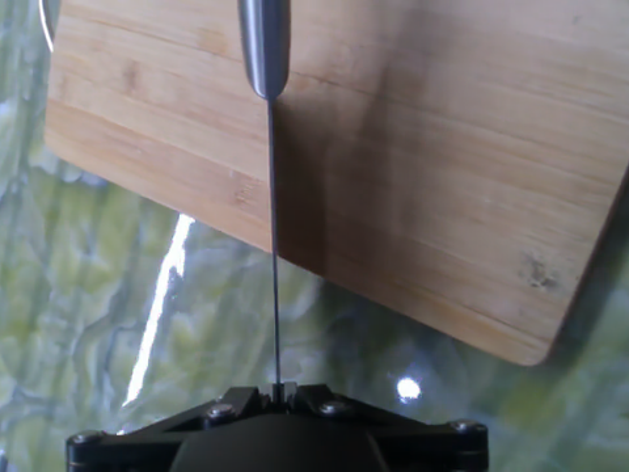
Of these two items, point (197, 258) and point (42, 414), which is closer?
point (197, 258)

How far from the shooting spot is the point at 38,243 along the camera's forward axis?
44.5 cm

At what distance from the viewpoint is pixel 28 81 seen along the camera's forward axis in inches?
16.51

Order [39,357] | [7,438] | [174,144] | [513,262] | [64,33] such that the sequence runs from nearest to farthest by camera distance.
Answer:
1. [513,262]
2. [174,144]
3. [64,33]
4. [39,357]
5. [7,438]

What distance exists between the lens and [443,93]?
26.9 cm

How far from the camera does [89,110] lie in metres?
0.371

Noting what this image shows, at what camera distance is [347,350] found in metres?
0.337

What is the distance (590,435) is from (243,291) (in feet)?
0.653

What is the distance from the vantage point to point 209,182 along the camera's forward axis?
13.32 inches

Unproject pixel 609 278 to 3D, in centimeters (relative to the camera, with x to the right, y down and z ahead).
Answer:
(13.0, 1.9, 26.9)

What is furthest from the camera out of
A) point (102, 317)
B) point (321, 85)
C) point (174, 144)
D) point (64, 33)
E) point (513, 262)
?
point (102, 317)

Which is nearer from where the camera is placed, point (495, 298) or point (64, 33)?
point (495, 298)

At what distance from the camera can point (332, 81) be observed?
0.957 feet

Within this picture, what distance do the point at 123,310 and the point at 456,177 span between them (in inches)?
10.13

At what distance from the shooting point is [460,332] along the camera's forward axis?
0.286 m

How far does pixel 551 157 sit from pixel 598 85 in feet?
0.107

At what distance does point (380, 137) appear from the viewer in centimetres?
28.6

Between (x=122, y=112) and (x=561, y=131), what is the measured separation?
247 mm

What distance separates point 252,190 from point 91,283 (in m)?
0.174

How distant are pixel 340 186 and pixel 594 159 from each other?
114mm

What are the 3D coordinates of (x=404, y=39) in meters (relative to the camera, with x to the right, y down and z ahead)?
(0.041, -0.089, 0.272)

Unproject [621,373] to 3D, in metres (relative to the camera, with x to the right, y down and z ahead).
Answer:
(0.138, 0.061, 0.274)

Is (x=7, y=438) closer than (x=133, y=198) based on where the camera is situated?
No
